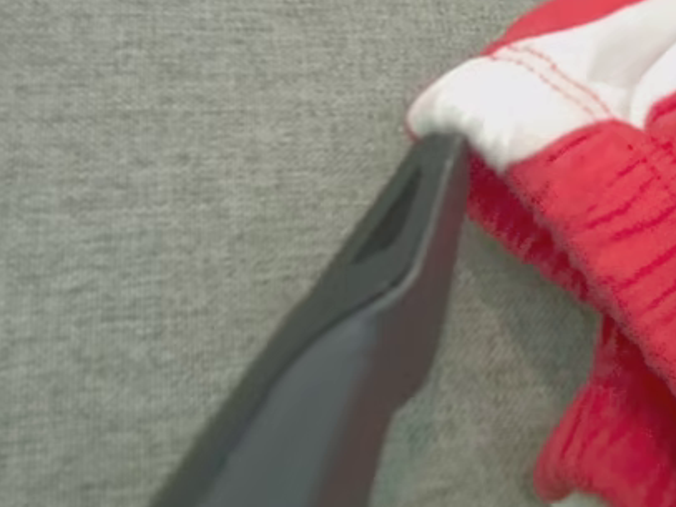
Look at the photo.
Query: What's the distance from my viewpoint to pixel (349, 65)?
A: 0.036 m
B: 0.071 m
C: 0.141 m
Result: C
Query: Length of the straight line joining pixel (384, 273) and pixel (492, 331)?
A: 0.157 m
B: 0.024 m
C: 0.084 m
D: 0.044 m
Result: D
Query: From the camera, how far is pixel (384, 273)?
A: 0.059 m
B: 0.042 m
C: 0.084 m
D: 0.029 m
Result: C
